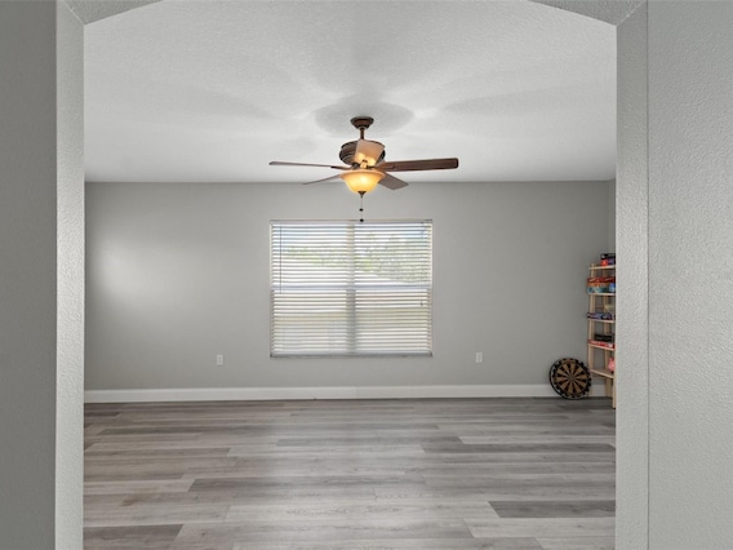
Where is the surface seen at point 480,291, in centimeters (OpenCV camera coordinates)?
(129, 18, 596)

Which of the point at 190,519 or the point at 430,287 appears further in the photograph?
the point at 430,287

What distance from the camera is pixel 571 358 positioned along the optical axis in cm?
599

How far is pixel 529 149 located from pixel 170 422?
161 inches

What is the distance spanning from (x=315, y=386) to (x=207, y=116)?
10.9ft

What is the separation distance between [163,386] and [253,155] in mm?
2872

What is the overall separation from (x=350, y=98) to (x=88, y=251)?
3.97 meters

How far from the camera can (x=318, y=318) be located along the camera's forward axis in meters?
5.87

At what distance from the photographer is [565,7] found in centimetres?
148

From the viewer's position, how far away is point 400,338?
19.4ft

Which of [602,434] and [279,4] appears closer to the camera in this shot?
[279,4]

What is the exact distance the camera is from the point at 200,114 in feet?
11.4

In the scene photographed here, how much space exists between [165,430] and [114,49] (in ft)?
10.8

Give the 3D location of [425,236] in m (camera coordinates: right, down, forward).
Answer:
(0.66, -0.43, 5.95)

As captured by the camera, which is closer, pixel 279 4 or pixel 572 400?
pixel 279 4

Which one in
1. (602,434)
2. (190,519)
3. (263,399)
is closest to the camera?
(190,519)

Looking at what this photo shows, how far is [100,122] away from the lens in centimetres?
361

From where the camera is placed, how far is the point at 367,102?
3256 mm

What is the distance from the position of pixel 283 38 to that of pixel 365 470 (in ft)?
8.91

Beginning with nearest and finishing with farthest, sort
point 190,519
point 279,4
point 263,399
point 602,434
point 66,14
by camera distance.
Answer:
1. point 66,14
2. point 279,4
3. point 190,519
4. point 602,434
5. point 263,399

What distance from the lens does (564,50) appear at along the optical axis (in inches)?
104

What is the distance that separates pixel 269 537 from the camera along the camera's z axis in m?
2.62

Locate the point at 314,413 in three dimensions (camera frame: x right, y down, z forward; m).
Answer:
(-0.52, 1.38, 5.17)
